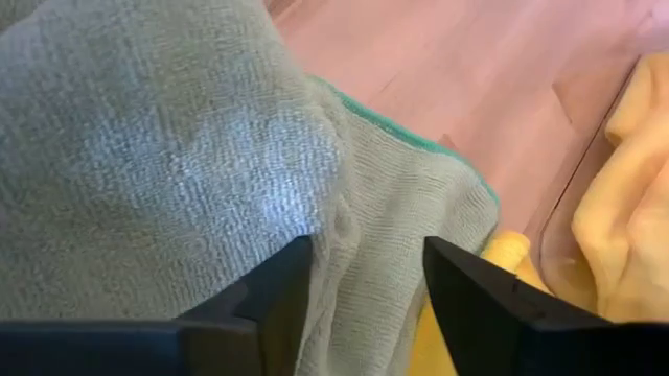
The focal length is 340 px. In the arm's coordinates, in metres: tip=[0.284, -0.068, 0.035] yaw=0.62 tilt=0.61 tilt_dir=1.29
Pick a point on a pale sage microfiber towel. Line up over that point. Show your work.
Pale sage microfiber towel: pixel (189, 156)
Where the gripper would land: (347, 245)
Offset right in the picture ≈ -0.051 m
Offset up in the picture ≈ 0.030 m
Picture right, in the arm's axes = (cos(yaw), sin(yaw)) = (cos(0.62), sin(0.62)) = (0.814, 0.581)
Picture up, in the arm's axes = (-sin(yaw), cos(yaw)) = (-0.581, 0.814)
Move = offset right × picture right + offset up × picture up = -0.051 × (0.814, 0.581) + 0.030 × (-0.581, 0.814) = (-0.059, -0.005) m
Goal = tip + move = (0.284, -0.068) + (-0.059, -0.005) = (0.225, -0.073) m
Distance to move = √((-0.059)² + (-0.005)²) = 0.059 m
Lined up already (within 0.02 m)? 0.059 ≥ 0.02, so no
